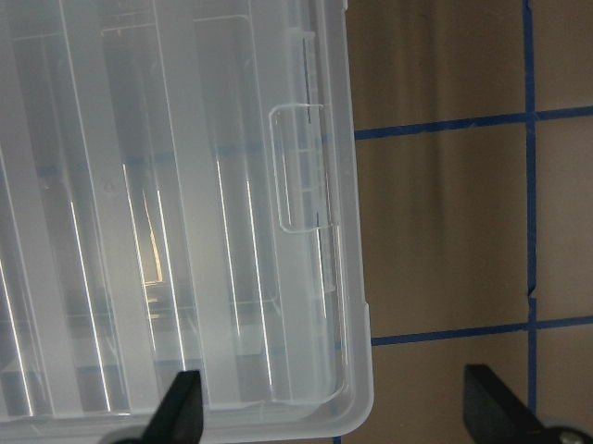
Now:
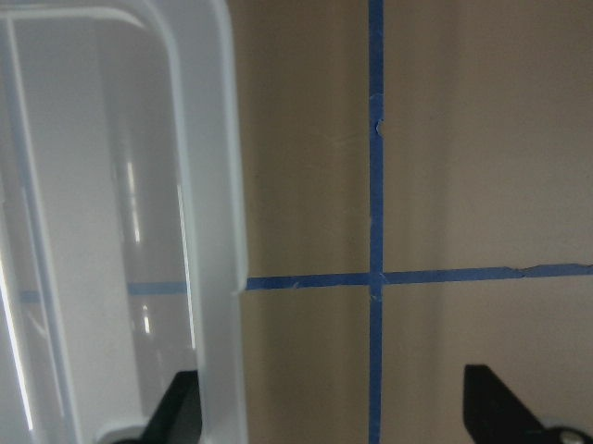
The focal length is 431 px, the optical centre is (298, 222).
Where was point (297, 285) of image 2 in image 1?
[473, 125]
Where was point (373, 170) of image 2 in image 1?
[526, 35]
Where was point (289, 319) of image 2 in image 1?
[467, 153]
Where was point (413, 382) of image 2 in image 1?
[559, 200]
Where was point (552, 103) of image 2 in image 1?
out of view
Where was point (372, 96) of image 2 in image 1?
out of view
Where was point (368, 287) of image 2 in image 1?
[524, 124]
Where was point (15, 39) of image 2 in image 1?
out of view
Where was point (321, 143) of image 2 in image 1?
[489, 17]
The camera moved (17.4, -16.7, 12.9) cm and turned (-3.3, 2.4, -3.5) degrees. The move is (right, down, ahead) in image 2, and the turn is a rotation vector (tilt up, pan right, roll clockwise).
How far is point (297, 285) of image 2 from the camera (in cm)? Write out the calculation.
Match in image 1: (473, 125)
Lens distortion: small
With the camera's turn undone = (473, 125) rotated by (3.3, -2.4, 3.5) degrees = (461, 111)
Parallax in y = 111 − 285 = -174 px
Pixels from centre = 111 − 222 = -111 px
Depth = (focal length × move down − pixels from centre × move ahead) ÷ parallax = (431 × (-16.7) − (-111) × 12.9) ÷ (-174) = (-7197.7 − (-1431.9)) ÷ (-174) = -5765.8 ÷ (-174) = 33.1 cm
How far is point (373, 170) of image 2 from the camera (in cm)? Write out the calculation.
Match in image 1: (526, 35)
Lens distortion: small
With the camera's turn undone = (526, 35) rotated by (3.3, -2.4, 3.5) degrees = (521, 23)
Parallax in x = 521 − 373 = 148 px
Pixels from centre = 521 − 298 = 223 px
Depth = (focal length × move right − pixels from centre × move ahead) ÷ parallax = (431 × 17.4 − 223 × 12.9) ÷ 148 = (7499.4 − 2876.7) ÷ 148 = 4622.7 ÷ 148 = 31.2 cm
